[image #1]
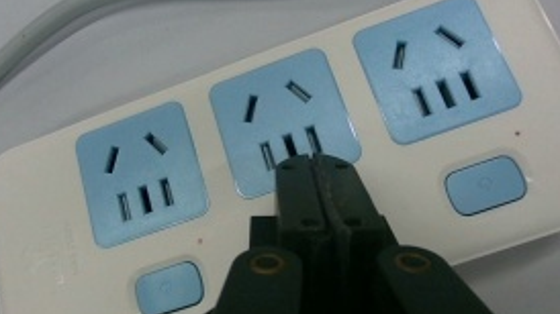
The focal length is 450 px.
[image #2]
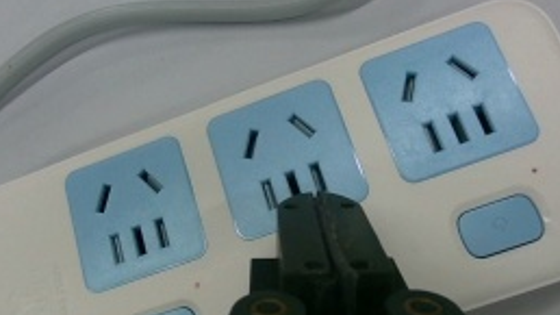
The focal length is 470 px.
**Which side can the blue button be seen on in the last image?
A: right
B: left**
A

